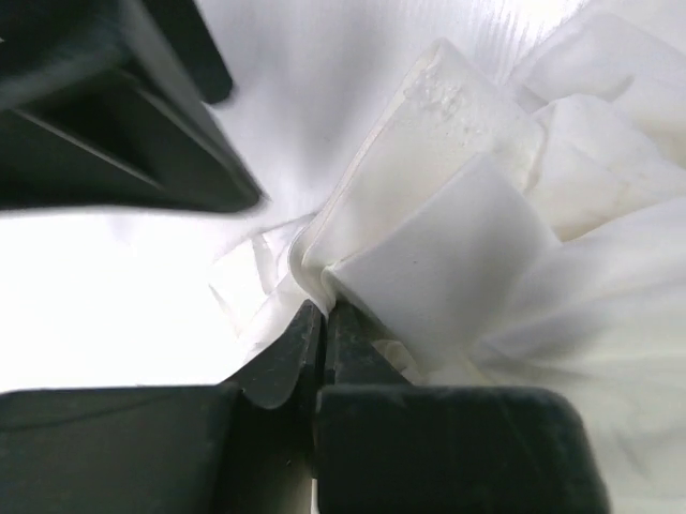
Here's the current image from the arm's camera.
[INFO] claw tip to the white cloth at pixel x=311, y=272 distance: 17 mm
